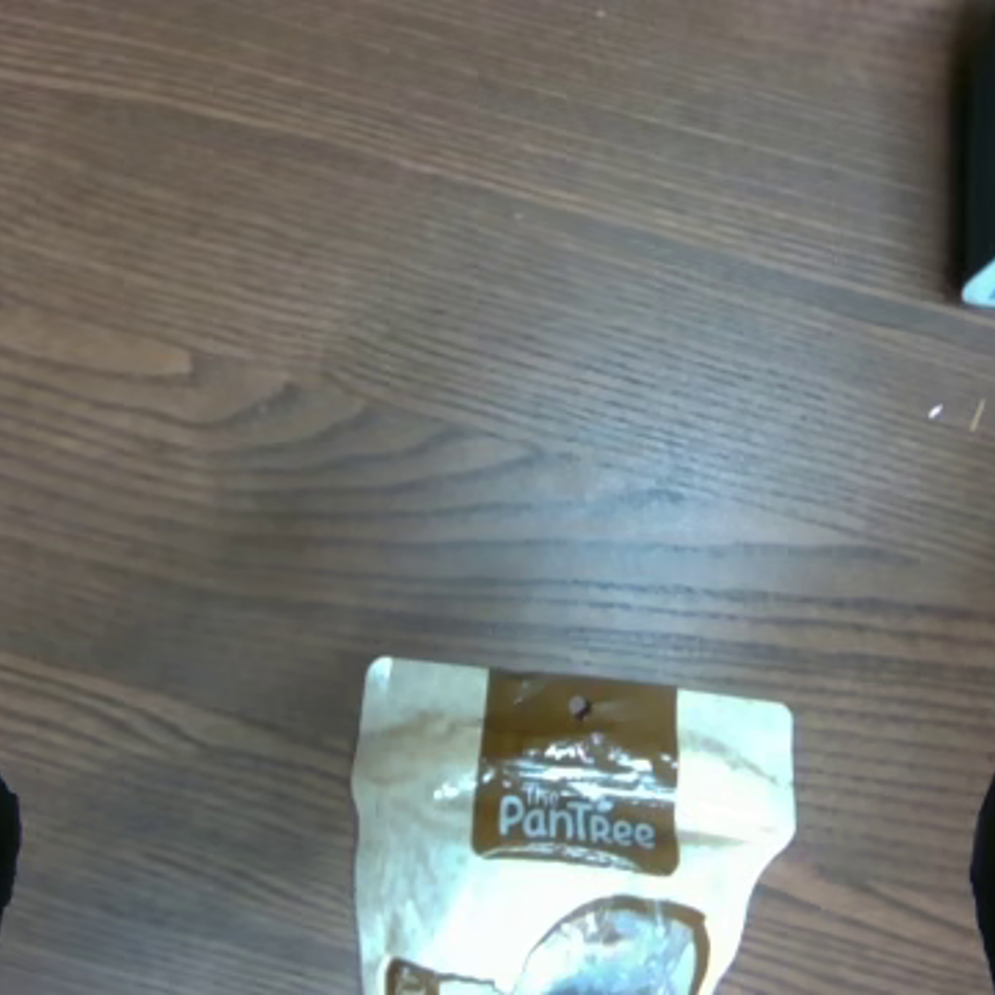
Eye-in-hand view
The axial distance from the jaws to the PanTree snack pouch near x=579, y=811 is 16 centimeters.
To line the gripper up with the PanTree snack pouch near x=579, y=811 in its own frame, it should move 3 centimeters right and 16 centimeters down.
